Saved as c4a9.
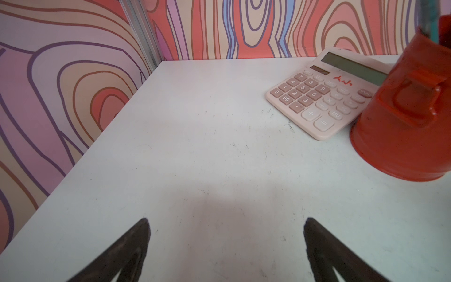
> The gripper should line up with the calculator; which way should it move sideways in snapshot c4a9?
right
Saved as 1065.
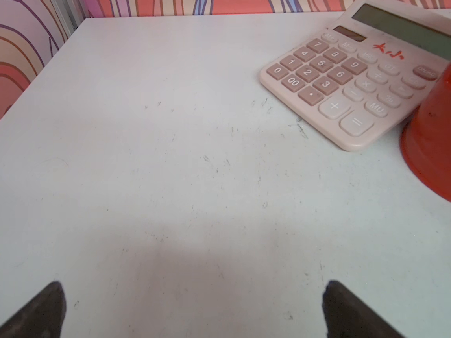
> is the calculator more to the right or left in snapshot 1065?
right
